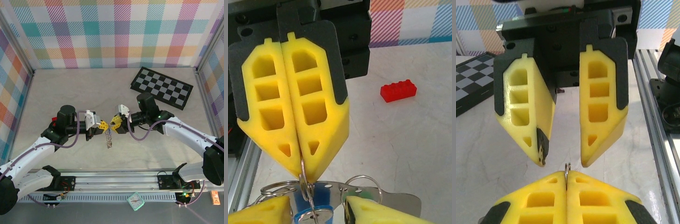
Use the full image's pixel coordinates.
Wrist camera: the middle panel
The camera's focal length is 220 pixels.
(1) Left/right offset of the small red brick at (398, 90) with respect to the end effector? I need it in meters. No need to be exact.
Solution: Right 0.16 meters
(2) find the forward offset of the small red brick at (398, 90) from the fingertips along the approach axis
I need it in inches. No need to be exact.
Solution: 14 inches
